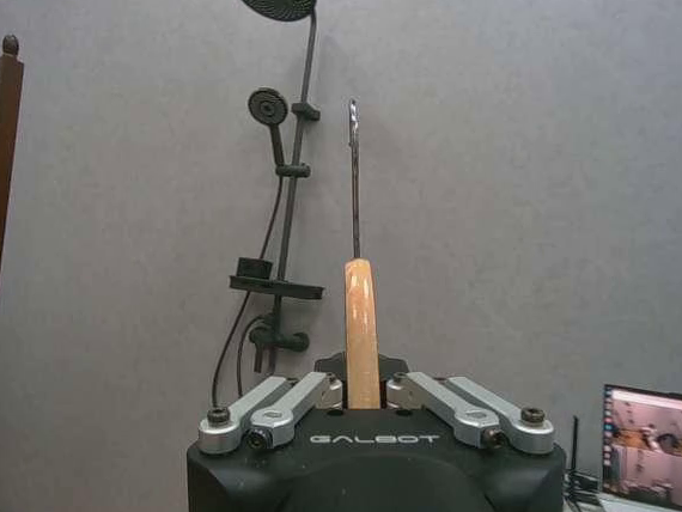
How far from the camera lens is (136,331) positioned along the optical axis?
169.3 centimetres

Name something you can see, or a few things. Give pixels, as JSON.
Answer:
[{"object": "metal hook", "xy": [354, 174]}]

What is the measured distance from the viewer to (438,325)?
135.7 cm

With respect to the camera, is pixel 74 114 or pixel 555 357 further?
pixel 74 114

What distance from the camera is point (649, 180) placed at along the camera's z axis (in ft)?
3.982

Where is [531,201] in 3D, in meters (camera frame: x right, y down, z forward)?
(0.528, -0.151, 1.301)

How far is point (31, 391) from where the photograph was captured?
6.037ft

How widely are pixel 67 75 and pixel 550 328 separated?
2.025 m

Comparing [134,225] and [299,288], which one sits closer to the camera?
[299,288]

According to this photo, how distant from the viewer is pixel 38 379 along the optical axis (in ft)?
6.012

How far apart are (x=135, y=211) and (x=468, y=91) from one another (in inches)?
48.53

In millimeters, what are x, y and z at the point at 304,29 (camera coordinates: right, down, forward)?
(-122, -755, 1558)

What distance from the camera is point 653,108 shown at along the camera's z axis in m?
1.221

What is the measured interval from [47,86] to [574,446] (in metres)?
2.256

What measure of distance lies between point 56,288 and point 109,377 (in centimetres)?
43.3

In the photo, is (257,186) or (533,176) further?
(257,186)

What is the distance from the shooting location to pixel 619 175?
1237mm

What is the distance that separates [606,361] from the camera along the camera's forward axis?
121.5 cm
